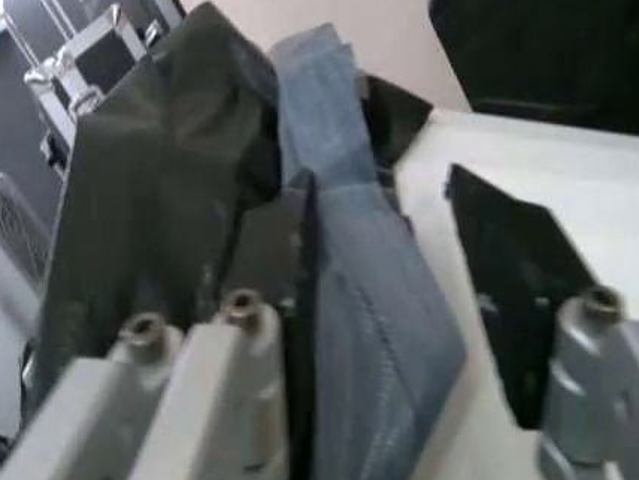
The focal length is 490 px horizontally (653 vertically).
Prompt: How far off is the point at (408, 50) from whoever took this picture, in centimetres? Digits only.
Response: 49.5

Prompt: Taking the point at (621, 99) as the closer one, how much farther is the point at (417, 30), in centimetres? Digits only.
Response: 12.2

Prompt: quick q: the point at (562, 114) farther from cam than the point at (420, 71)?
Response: nope

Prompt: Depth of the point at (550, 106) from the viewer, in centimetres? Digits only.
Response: 37.4

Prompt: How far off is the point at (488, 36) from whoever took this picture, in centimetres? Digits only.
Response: 36.6

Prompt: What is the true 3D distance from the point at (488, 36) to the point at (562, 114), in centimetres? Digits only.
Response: 7.4

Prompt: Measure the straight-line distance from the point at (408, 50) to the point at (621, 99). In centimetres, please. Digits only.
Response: 20.8

